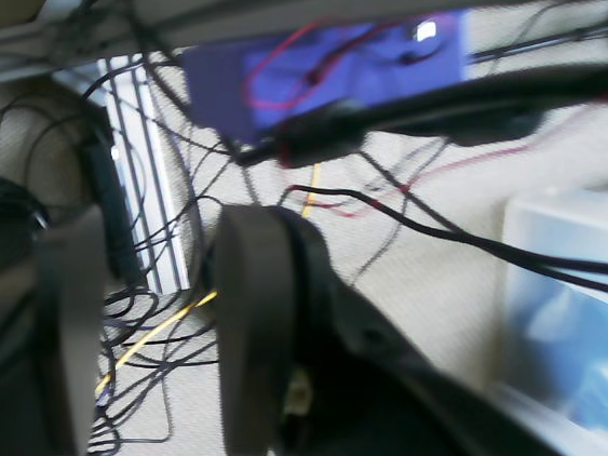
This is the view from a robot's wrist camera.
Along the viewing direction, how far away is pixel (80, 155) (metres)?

That's 0.422 metres.

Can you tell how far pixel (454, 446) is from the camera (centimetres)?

Approximately 6.8 centimetres.

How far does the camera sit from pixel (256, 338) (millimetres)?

About 88 millimetres from the camera.

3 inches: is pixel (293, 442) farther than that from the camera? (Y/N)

Y

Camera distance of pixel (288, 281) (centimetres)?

Its depth is about 9.0 centimetres.

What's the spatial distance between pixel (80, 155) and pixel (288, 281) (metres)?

It's about 0.376 metres.

